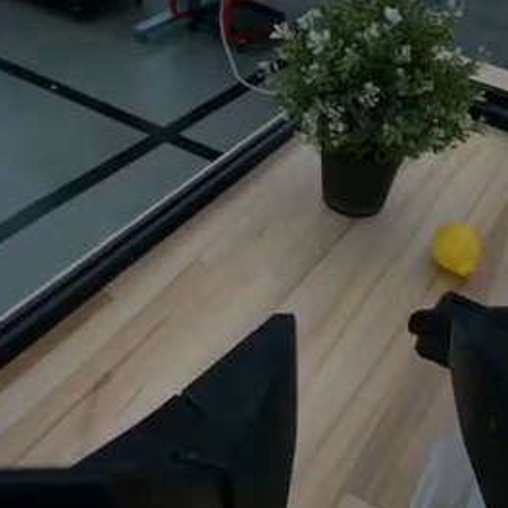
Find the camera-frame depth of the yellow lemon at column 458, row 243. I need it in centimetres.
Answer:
56.1 cm or so.
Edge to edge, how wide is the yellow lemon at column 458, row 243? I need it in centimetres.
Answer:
Roughly 4.3 cm.
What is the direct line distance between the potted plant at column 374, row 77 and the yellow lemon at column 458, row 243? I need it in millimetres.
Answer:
167 mm
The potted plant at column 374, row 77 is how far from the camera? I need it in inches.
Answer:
Estimated at 19.9 in.
